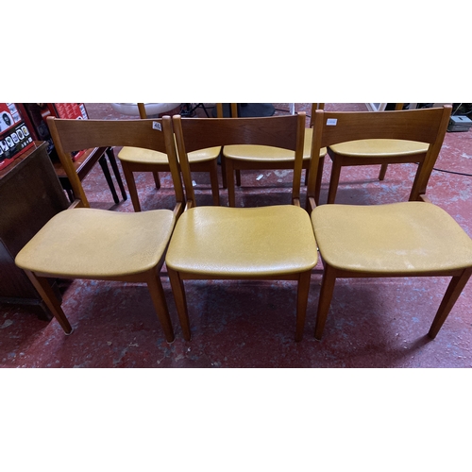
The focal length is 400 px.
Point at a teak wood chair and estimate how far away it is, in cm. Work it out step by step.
Pixel: (242, 227)
Edge pixels: (242, 119), (296, 340)
Span in the image = sqrt((296 - 242)**2 + (340 - 119)**2) = 228 px
True span ~ 75.1 cm
Distance from the camera = focal length * true span / span in the image = 400 * 75.1 / 228 = 131.8 cm
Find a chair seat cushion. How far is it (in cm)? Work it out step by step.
Pixel: (98, 244)
Edge pixels: (17, 255), (170, 232)
Span in the image = sqrt((170 - 17)**2 + (255 - 232)**2) = 155 px
True span ~ 51.1 cm
Distance from the camera = focal length * true span / span in the image = 400 * 51.1 / 155 = 131.9 cm
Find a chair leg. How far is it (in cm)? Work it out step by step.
Pixel: (180, 302)
Edge pixels: (169, 267), (189, 340)
Span in the image = sqrt((189 - 169)**2 + (340 - 267)**2) = 76 px
True span ~ 25.3 cm
Distance from the camera = focal length * true span / span in the image = 400 * 25.3 / 76 = 133.2 cm
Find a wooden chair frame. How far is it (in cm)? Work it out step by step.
Pixel: (239, 136)
Edge pixels: (188, 340), (241, 119)
Span in the image = sqrt((241 - 188)**2 + (340 - 119)**2) = 227 px
True span ~ 77.1 cm
Distance from the camera = focal length * true span / span in the image = 400 * 77.1 / 227 = 135.9 cm
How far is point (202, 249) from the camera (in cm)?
128.5
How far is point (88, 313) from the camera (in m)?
1.615
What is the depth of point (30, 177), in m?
1.482
